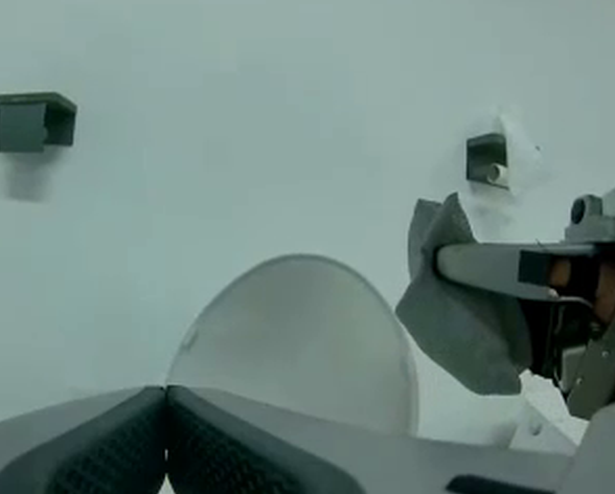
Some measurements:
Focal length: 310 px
Q1. What's the z-distance of the surface at (x=394, y=57) from the camera (cm)? Round it. Return JSON.
A1. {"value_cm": 81}

Q2. Along the viewing direction, how far away is the surface at (x=298, y=195) (cm)? Round it. Return JSON.
A2. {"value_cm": 76}

Q3. What is the depth value of the surface at (x=195, y=181) (cm)? Round it. Return JSON.
A3. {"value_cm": 70}

Q4. What's the depth to the surface at (x=38, y=118) (cm)? Round it. Return JSON.
A4. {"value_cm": 49}

Q5. Need depth of the surface at (x=13, y=118) from the camera. I need it in cm. Round it. Return JSON.
A5. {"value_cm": 47}

Q6. please estimate depth for the surface at (x=258, y=172)
I need it in cm. Round it. Return JSON.
A6. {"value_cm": 74}

